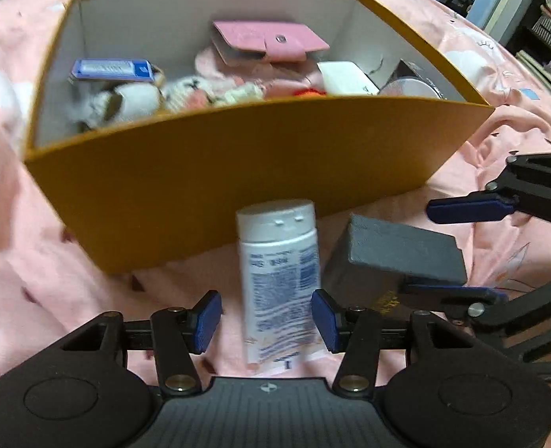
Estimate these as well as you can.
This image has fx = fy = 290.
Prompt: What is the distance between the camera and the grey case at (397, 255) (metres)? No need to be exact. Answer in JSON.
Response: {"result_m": 0.14}

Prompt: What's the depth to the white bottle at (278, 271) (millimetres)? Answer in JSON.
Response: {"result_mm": 146}

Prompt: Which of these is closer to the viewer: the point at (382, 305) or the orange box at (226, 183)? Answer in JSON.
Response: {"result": "orange box at (226, 183)"}

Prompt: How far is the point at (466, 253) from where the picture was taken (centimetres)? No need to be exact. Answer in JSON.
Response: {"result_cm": 23}

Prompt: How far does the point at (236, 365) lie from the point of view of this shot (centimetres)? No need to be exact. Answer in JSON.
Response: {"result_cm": 17}

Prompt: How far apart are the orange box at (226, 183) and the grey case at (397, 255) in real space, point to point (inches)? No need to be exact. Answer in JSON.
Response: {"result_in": 4}

